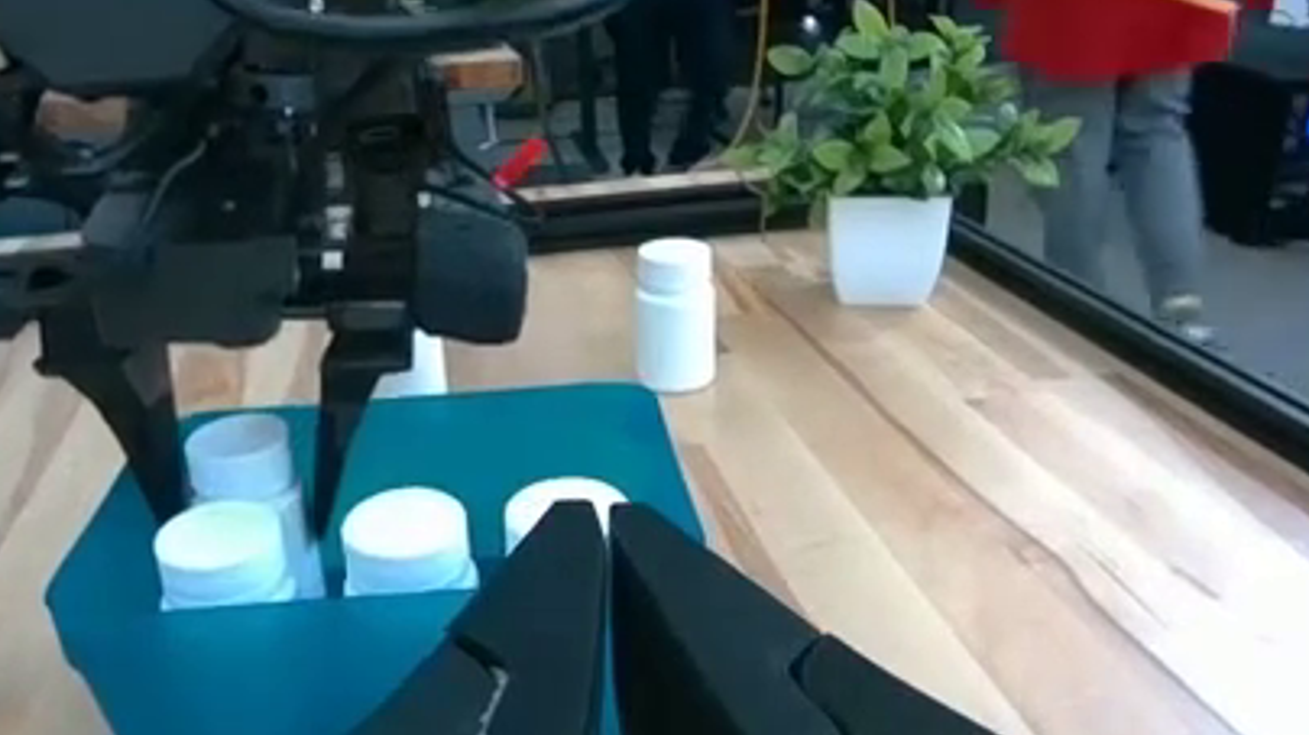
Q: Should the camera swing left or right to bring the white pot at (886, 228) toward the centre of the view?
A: Right.
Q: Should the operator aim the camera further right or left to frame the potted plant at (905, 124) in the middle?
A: Right.
